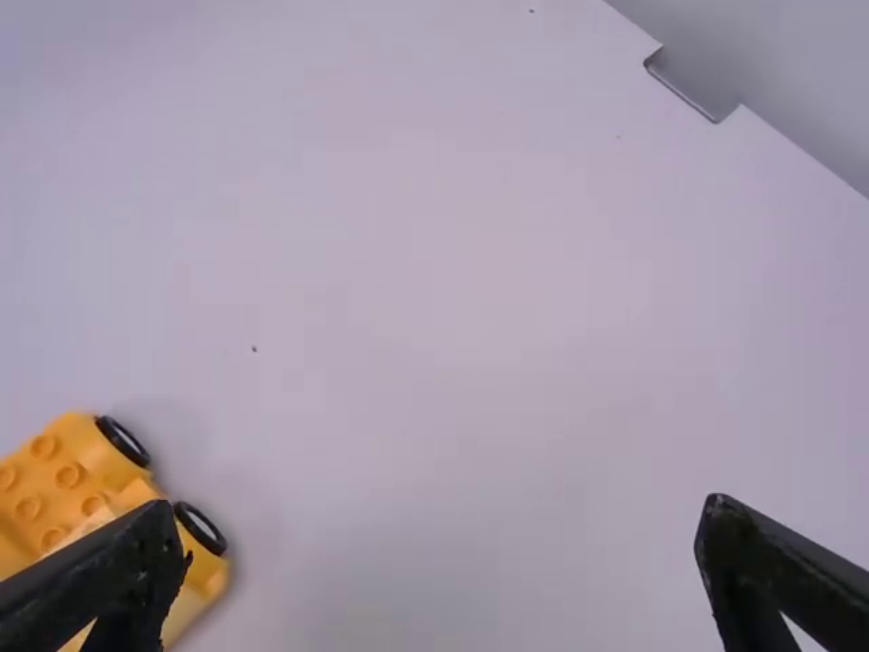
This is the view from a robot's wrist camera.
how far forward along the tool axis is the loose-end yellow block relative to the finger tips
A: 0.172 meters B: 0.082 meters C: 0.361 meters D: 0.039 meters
B
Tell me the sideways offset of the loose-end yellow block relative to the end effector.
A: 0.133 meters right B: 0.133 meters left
B
